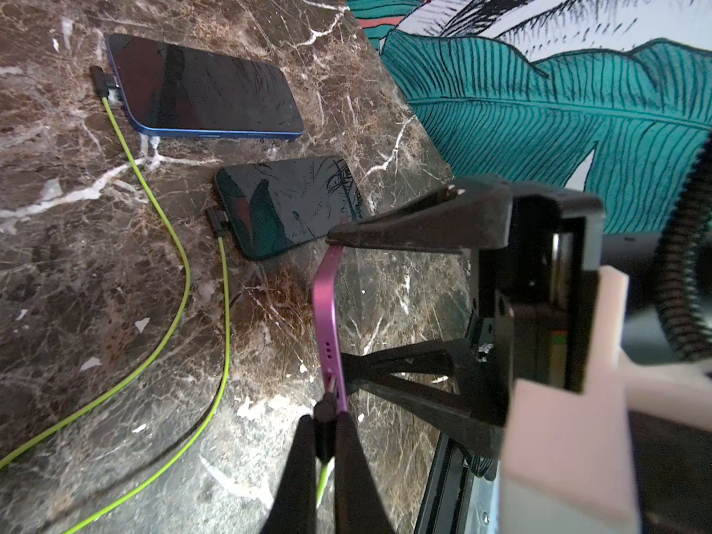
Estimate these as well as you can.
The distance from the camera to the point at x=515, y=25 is 431 millimeters.
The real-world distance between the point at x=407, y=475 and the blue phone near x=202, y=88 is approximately 342 millimeters.
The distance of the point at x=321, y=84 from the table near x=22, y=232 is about 302 millimeters.
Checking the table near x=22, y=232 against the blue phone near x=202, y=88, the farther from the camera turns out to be the blue phone.
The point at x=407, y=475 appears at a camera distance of 267 millimeters.
